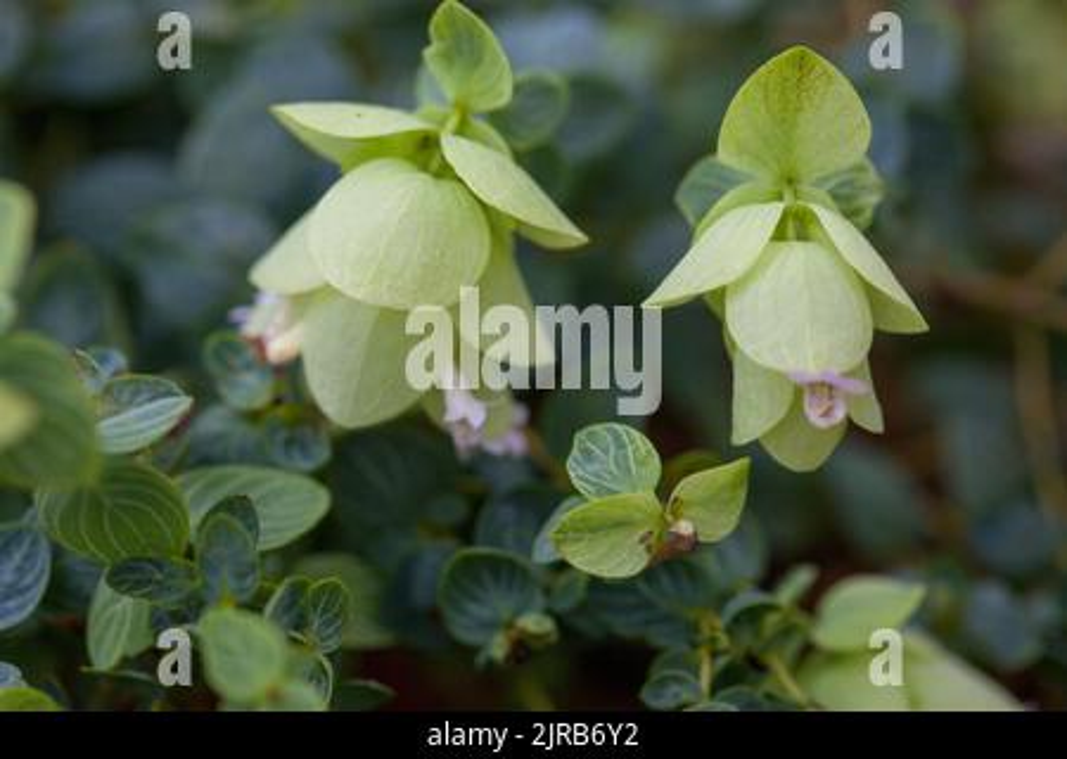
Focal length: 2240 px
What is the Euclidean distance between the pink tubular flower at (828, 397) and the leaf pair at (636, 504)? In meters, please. ~0.024m
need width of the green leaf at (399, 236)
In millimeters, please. ~20mm
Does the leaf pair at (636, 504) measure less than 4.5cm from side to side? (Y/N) Y
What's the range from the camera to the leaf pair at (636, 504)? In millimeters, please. ~250mm
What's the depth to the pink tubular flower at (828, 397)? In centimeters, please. ~24.9cm
